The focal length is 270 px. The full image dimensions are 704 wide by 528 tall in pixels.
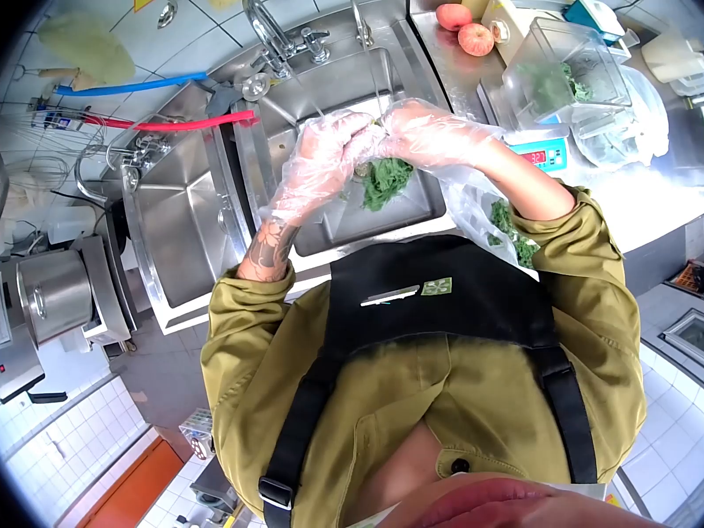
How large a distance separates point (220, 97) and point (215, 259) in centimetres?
66.7

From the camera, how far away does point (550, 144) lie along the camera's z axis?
1.354 feet

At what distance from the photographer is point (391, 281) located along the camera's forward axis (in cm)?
34.4

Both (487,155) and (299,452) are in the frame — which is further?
(487,155)

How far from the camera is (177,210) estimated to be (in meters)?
0.870

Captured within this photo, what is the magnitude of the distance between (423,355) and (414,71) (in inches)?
23.49

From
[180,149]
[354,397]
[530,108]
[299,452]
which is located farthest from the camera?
[180,149]

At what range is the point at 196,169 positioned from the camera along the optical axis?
37.35 inches

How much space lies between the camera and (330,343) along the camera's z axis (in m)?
0.270

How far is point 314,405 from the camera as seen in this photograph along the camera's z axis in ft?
0.677

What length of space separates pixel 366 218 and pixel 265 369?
2.153 feet

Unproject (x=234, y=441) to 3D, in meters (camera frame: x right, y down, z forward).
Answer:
(-0.101, 0.148, 0.177)

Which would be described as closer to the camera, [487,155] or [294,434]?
[294,434]

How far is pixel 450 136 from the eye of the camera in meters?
0.218

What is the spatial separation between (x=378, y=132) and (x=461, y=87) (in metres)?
0.384

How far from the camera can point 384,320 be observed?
0.276 m

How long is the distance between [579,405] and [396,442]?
0.141 meters

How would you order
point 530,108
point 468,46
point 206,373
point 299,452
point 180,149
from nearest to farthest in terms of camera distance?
point 299,452 < point 206,373 < point 530,108 < point 468,46 < point 180,149

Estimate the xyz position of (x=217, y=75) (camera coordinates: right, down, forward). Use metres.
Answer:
(-0.342, -0.460, 0.490)

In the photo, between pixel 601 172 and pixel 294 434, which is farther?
pixel 601 172

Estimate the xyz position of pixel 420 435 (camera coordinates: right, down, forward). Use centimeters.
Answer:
(4.5, 11.8, 15.4)

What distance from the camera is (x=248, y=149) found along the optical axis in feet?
1.913

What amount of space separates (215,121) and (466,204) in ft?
2.043
